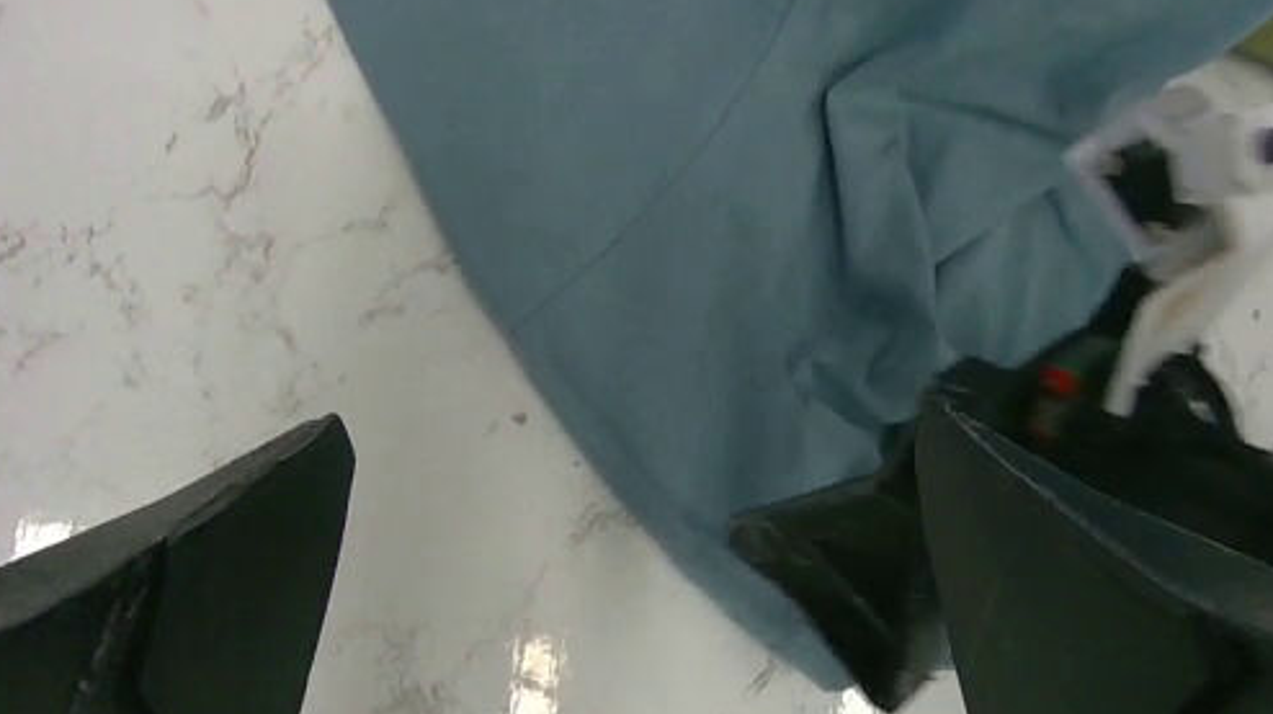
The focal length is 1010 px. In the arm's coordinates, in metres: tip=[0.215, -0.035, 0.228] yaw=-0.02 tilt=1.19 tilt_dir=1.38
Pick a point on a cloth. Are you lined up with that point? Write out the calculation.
Cloth: pixel (743, 181)
Where the gripper would land if it went straight down: (383, 534)
Offset right in the image ≈ 0.146 m
Offset up in the image ≈ 0.155 m
Image right, in the arm's axes = (cos(yaw), sin(yaw)) = (cos(-0.02), sin(-0.02)) = (1.000, -0.020)
Image up, in the arm's axes = (-sin(yaw), cos(yaw)) = (0.020, 1.000)
Move = offset right * image right + offset up * image up = 0.146 * (1.000, -0.020) + 0.155 * (0.020, 1.000) = (0.149, 0.152) m
Goal = tip + move = (0.215, -0.035) + (0.149, 0.152) = (0.364, 0.117) m
Distance to move = sqrt(0.149^2 + 0.152^2) = 0.213 m
Lined up (within 0.02 m)? 0.213 >= 0.02, so no
